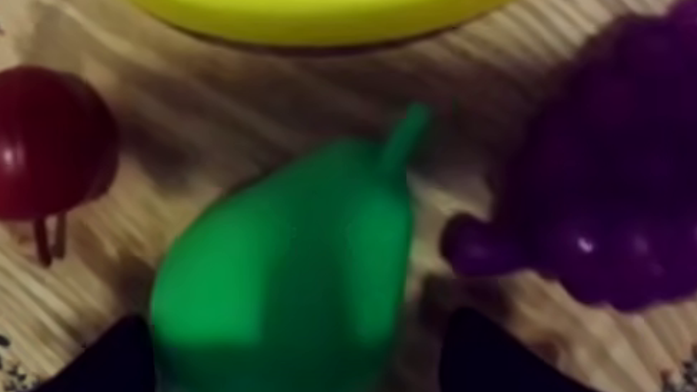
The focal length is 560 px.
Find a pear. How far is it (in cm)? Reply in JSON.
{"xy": [284, 294], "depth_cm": 12.1}
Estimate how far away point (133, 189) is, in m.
0.185
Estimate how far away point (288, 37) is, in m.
0.140
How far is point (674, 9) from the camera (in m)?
0.105
